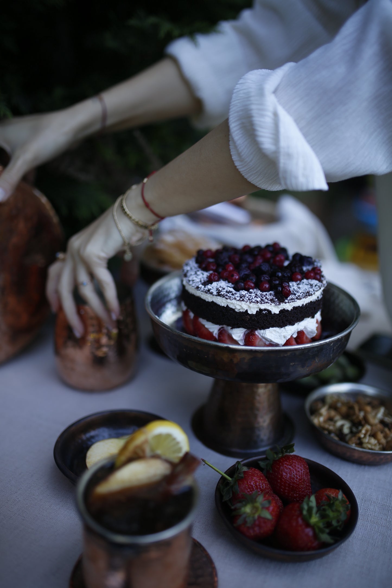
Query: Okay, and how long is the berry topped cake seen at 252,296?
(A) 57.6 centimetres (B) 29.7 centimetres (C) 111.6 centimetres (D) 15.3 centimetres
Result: D
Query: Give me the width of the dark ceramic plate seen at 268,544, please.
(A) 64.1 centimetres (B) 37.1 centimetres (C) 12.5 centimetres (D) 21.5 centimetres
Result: C
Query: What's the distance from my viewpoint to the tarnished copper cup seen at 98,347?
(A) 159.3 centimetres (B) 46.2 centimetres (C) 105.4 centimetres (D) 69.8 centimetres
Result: D
